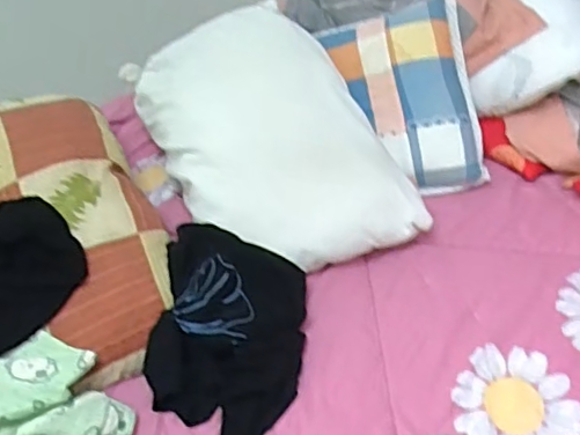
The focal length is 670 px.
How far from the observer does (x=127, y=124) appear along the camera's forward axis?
134.4 centimetres

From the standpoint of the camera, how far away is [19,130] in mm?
1065

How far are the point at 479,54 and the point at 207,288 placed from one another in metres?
0.67

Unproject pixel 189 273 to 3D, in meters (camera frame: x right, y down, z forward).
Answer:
(-0.144, 0.080, 0.961)

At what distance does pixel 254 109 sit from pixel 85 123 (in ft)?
0.93

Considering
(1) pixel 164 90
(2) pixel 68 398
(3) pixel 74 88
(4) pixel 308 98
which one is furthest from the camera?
(3) pixel 74 88

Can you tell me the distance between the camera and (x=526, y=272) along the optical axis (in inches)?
41.26

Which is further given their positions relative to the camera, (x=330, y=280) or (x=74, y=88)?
(x=74, y=88)

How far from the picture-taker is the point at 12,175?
1028mm

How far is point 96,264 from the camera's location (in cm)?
93.6

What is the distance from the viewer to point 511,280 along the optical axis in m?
1.03

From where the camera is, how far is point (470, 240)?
1.11m

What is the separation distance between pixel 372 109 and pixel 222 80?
28.7 cm

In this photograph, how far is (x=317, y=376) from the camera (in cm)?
93.2

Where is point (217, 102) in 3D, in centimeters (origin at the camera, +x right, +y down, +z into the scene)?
(-12.0, -19.0, 110.7)

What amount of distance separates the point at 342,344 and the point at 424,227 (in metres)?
0.24

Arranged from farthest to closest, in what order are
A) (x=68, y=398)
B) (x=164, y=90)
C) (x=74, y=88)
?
(x=74, y=88), (x=164, y=90), (x=68, y=398)

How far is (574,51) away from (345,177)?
1.630ft

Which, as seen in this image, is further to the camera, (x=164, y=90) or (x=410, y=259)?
(x=164, y=90)

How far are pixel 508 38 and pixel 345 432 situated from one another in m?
0.77

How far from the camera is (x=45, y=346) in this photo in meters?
0.87

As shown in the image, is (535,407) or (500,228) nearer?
(535,407)

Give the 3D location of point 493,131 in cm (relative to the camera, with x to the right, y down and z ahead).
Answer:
(37.4, -15.8, 121.3)
